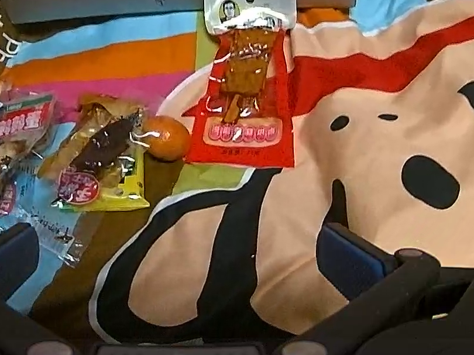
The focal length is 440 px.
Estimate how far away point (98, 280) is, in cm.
23.2
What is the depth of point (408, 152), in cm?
23.4
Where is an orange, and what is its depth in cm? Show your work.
Position in the image: (169, 138)
Opposite edges: (141, 133), (189, 144)
Apparent size = √((189 − 141)² + (144 − 133)²) = 49 px
Physical size ≈ 3.6 cm
Depth = focal length × physical size / apparent size = 440 × 3.6 / 49 = 32.3 cm
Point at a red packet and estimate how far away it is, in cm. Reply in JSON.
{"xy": [248, 97], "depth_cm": 33.8}
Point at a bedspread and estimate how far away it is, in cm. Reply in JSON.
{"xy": [380, 161], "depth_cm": 23.7}
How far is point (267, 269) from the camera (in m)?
0.225
